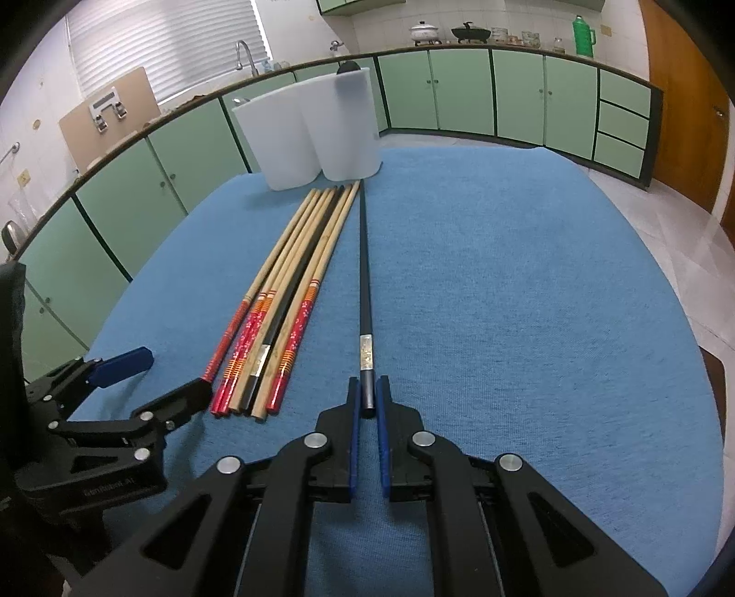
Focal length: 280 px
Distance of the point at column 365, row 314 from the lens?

15.5 centimetres.

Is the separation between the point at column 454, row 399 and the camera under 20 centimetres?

Yep.

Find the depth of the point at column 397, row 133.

205.0 centimetres.

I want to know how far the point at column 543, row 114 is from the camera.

121.8 centimetres.

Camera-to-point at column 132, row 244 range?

95.6 centimetres.

